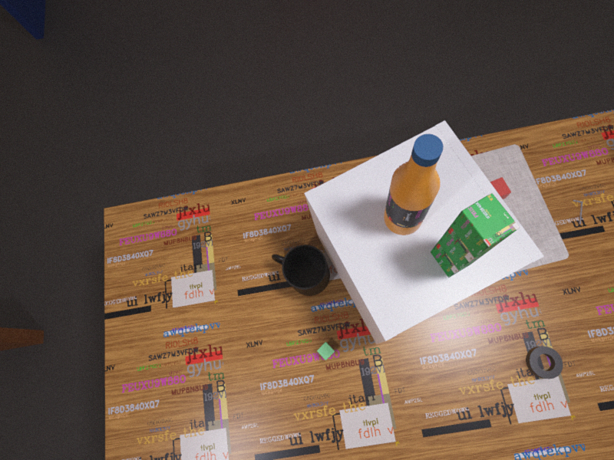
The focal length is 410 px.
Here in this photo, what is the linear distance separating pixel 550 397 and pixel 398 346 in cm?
29.7

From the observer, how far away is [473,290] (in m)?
0.595

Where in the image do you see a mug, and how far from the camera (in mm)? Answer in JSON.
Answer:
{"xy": [305, 269], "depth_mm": 905}

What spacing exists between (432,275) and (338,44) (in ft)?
4.982

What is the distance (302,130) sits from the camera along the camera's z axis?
1.723 meters

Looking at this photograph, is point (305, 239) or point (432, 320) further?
point (305, 239)

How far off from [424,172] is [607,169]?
0.703 metres

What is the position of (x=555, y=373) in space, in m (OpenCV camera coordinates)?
(0.475, 0.275, 0.776)

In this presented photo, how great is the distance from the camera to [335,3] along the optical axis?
1896mm

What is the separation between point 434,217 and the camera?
2.078 feet

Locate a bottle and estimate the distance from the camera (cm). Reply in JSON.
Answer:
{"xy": [414, 186], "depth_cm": 47.5}

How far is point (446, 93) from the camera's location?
1.696 meters

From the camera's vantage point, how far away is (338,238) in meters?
0.640

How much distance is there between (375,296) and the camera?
0.609 meters

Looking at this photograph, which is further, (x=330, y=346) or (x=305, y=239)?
(x=305, y=239)

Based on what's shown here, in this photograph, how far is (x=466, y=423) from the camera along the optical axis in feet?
2.579

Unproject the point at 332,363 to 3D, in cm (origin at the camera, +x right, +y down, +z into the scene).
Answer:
(5.4, 27.9, 84.5)

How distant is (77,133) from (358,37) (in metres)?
1.344

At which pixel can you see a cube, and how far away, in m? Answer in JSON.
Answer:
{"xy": [325, 350], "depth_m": 0.830}
